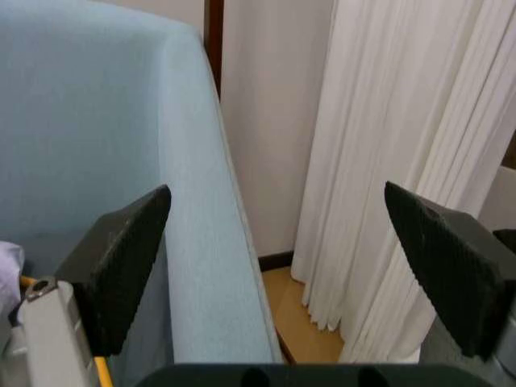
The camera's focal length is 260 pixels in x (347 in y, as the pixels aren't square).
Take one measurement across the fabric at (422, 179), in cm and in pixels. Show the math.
Real size ≈ 49.0 cm
Edges: (310, 161), (487, 190)
Size in pixels = √((487 − 310)² + (190 − 161)²) = 179 px
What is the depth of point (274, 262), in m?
1.12
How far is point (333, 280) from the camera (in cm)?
88.8
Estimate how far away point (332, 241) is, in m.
0.86
